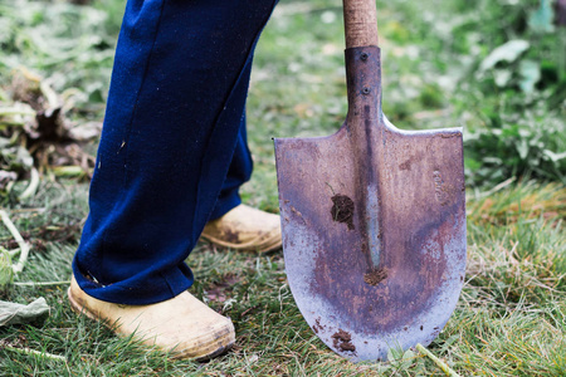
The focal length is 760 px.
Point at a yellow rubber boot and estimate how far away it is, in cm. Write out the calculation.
Location: (162, 323)
Opposite edges: (69, 300), (234, 339)
Size in pixels = sqrt((234 - 69)^2 + (339 - 300)^2) = 170 px
Actual size ≈ 20.2 cm
Distance from the camera = focal length * actual size / size in pixels = 760 * 20.2 / 170 = 90.3 cm
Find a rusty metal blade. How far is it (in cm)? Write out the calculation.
Location: (372, 225)
Opposite edges: (362, 49), (380, 358)
Size in pixels = sqrt((380 - 362)^2 + (358 - 49)^2) = 310 px
Actual size ≈ 37.4 cm
Distance from the camera = focal length * actual size / size in pixels = 760 * 37.4 / 310 = 91.7 cm
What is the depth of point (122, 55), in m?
0.85
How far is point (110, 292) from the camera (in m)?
0.90
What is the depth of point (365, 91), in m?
0.92
